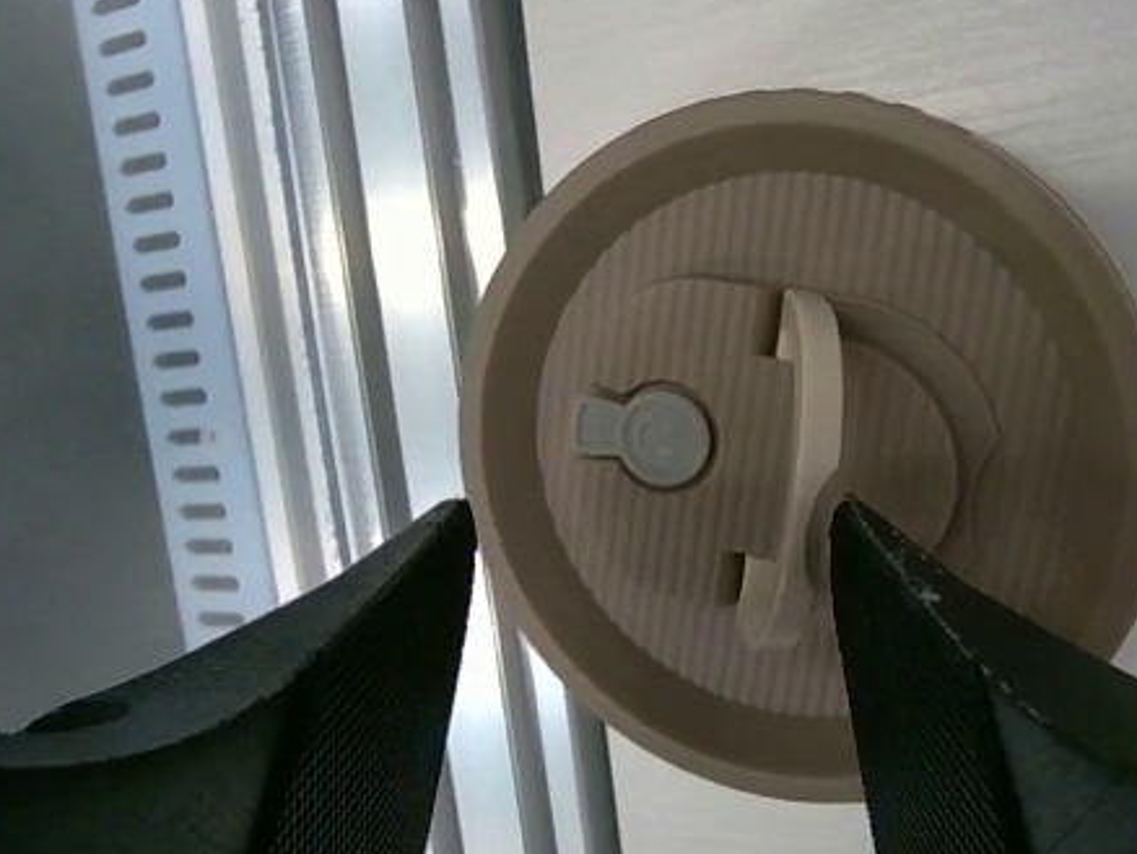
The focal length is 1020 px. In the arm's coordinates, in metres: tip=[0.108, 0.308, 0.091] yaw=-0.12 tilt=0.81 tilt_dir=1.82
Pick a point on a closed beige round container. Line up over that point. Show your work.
Closed beige round container: pixel (883, 221)
Spot straight below the gripper: (691, 493)
Gap right in the image ≈ 0.030 m
Gap up in the image ≈ 0.044 m
Image right, in the arm's axes = (cos(yaw), sin(yaw)) = (cos(-0.12), sin(-0.12)) = (0.993, -0.120)
Image up, in the arm's axes = (-sin(yaw), cos(yaw)) = (0.120, 0.993)
Move = gap right × image right + gap up × image up = 0.030 × (0.993, -0.120) + 0.044 × (0.120, 0.993) = (0.035, 0.040) m
New position = tip + move = (0.108, 0.308) + (0.035, 0.040) = (0.143, 0.348) m
Distance to move = √(0.035² + 0.040²) = 0.053 m
Lined up to begin with (within 0.02 m)? 0.053 ≥ 0.02, so no
